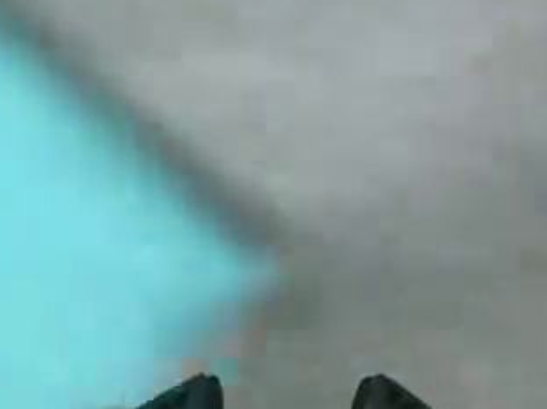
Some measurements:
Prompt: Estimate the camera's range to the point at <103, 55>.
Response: 12.4 cm

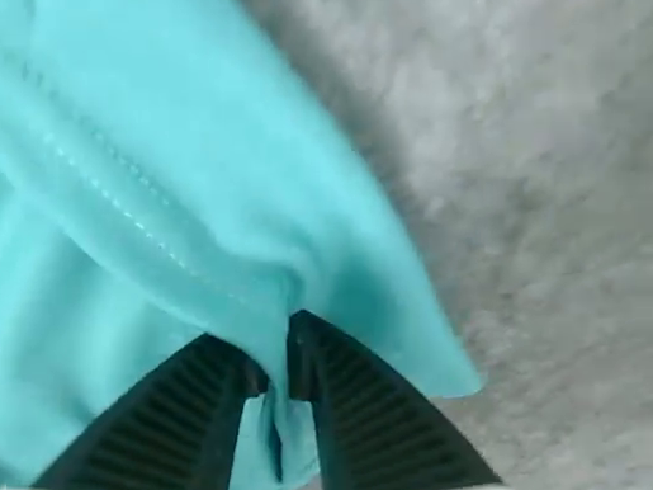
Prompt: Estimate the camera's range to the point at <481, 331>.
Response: 13.3 cm

